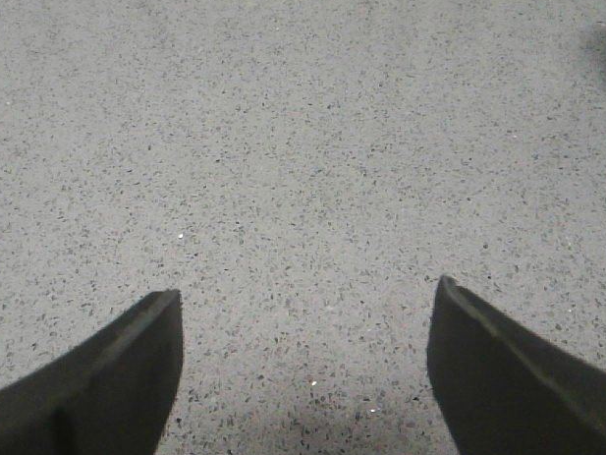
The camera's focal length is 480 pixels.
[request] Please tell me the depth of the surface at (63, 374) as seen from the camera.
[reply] Roughly 7.5 centimetres.
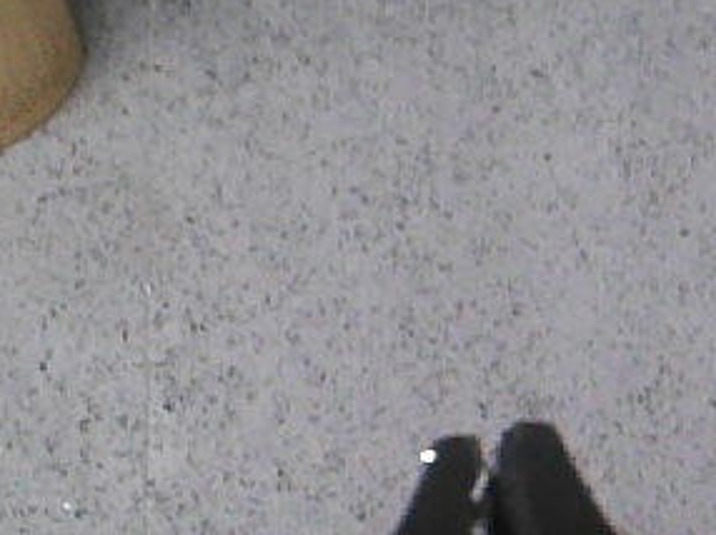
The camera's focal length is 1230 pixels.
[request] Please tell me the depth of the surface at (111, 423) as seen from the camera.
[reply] Roughly 33.8 centimetres.
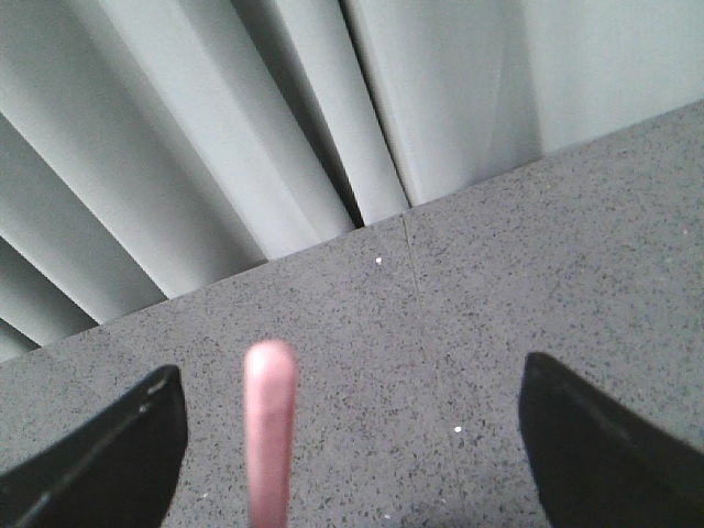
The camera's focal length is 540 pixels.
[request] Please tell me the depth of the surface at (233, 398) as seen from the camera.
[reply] Roughly 37.6 centimetres.
